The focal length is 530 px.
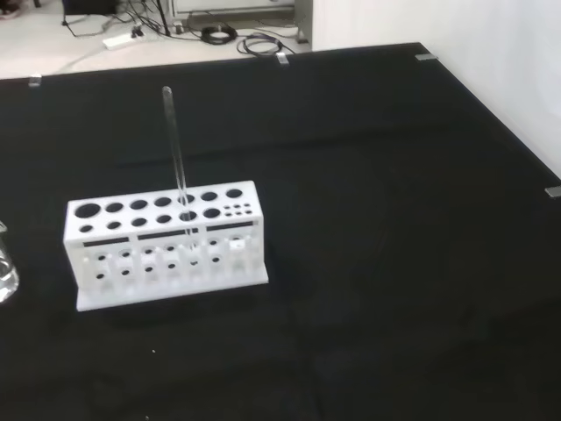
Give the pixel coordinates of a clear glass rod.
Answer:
(175, 153)

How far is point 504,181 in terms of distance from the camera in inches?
33.41

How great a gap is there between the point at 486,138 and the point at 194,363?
645mm

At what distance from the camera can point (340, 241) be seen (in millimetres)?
739

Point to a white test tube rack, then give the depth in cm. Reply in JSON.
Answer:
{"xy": [165, 241], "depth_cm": 64.4}

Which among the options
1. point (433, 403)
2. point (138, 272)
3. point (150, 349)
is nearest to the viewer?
point (433, 403)

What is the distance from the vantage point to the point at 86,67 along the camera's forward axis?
8.471ft

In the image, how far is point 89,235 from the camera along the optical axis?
0.616 meters

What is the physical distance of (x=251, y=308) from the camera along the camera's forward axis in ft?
2.134

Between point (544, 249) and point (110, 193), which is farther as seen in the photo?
point (110, 193)

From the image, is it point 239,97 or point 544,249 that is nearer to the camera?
point 544,249

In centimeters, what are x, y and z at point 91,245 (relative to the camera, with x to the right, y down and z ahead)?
(-22.8, 4.1, 64.1)

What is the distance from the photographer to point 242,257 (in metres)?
0.693

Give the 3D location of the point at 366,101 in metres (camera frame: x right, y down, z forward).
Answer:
(0.161, -0.211, 1.032)

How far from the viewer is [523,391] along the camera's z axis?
0.573 meters

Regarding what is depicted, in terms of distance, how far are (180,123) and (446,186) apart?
1.544ft

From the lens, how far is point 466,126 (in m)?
0.969

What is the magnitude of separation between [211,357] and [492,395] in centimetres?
30.2

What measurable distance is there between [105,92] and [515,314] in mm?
811
